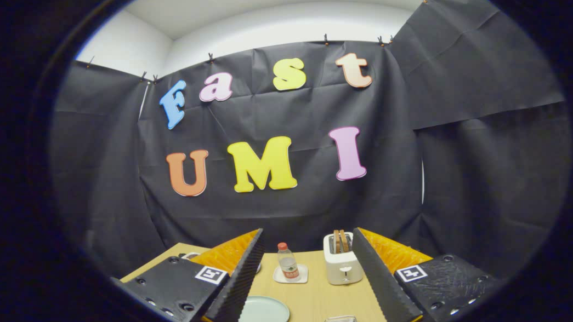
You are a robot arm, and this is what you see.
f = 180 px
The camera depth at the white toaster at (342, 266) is 17 inches.
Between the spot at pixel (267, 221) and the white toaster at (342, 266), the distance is 22 inches.
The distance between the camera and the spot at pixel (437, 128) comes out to 22 inches.
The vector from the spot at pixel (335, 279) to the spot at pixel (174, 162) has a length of 44 inches.
